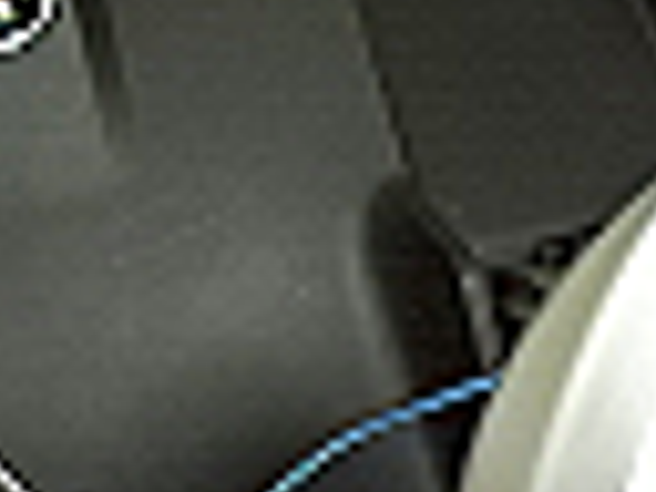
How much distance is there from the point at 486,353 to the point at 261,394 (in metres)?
0.100

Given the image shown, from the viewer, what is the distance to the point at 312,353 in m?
0.423

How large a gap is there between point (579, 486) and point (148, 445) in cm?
29.8

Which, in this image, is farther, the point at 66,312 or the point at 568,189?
the point at 568,189

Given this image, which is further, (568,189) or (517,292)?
(568,189)

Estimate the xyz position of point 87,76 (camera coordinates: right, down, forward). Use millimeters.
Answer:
(-114, -80, 431)

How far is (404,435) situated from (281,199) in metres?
0.120

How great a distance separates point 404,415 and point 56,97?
21.3 centimetres

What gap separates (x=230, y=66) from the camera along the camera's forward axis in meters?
0.447

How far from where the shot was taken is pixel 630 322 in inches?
5.17

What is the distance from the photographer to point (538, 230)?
487mm

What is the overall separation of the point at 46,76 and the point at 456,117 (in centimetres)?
21.4

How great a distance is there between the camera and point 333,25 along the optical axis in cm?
46.1

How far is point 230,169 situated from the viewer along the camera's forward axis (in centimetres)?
43.6

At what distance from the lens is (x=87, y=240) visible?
417 millimetres

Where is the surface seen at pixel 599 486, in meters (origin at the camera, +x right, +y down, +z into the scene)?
(0.037, 0.033, 0.132)

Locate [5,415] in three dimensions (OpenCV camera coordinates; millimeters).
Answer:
(-136, 71, 396)

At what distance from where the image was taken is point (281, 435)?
0.413 m

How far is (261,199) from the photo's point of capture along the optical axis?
1.429ft
